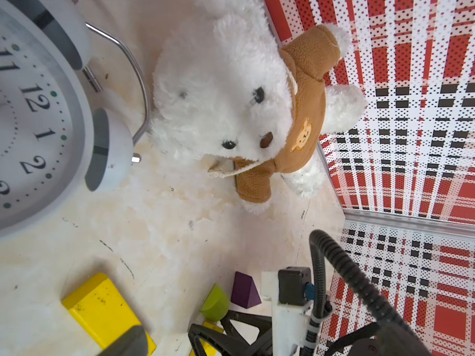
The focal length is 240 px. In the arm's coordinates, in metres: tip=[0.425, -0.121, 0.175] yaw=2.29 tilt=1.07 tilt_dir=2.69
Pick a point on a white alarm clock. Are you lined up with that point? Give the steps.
White alarm clock: pixel (6, 124)
Where the gripper would land if it went straight down: (78, 263)
Gap right in the image: about -0.039 m
Gap up in the image: about 0.082 m
Image right, in the arm's axes = (cos(yaw), sin(yaw)) = (cos(2.29), sin(2.29)) = (-0.659, 0.752)
Image up, in the arm's axes = (-sin(yaw), cos(yaw)) = (-0.752, -0.659)
Move = gap right * image right + gap up * image up = -0.039 * (-0.659, 0.752) + 0.082 * (-0.752, -0.659) = (-0.036, -0.083) m
Target = tip + move = (0.425, -0.121) + (-0.036, -0.083) = (0.389, -0.204) m
Length of the move = sqrt((-0.036)^2 + (-0.083)^2) = 0.090 m
Lined up (within 0.02 m)? 0.090 >= 0.02, so no
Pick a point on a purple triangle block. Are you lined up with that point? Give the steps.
Purple triangle block: pixel (245, 297)
Where the gripper would land if it went straight down: (78, 263)
Gap right in the image: about 0.174 m
Gap up in the image: about -0.095 m
Image right, in the arm's axes = (cos(yaw), sin(yaw)) = (cos(2.29), sin(2.29)) = (-0.659, 0.752)
Image up, in the arm's axes = (-sin(yaw), cos(yaw)) = (-0.752, -0.659)
Move = gap right * image right + gap up * image up = 0.174 * (-0.659, 0.752) + (-0.095) * (-0.752, -0.659) = (-0.043, 0.193) m
Target = tip + move = (0.425, -0.121) + (-0.043, 0.193) = (0.382, 0.072) m
Length of the move = sqrt((-0.043)^2 + 0.193^2) = 0.198 m
Lined up (within 0.02 m)? 0.198 >= 0.02, so no
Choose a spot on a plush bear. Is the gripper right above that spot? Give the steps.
Plush bear: pixel (245, 104)
Where the gripper would land if it went straight down: (78, 263)
Gap right in the image: about 0.084 m
Gap up in the image: about 0.111 m
Image right, in the arm's axes = (cos(yaw), sin(yaw)) = (cos(2.29), sin(2.29)) = (-0.659, 0.752)
Image up, in the arm's axes = (-sin(yaw), cos(yaw)) = (-0.752, -0.659)
Move = gap right * image right + gap up * image up = 0.084 * (-0.659, 0.752) + 0.111 * (-0.752, -0.659) = (-0.139, -0.010) m
Target = tip + move = (0.425, -0.121) + (-0.139, -0.010) = (0.286, -0.131) m
Length of the move = sqrt((-0.139)^2 + (-0.010)^2) = 0.139 m
Lined up (within 0.02 m)? 0.139 >= 0.02, so no
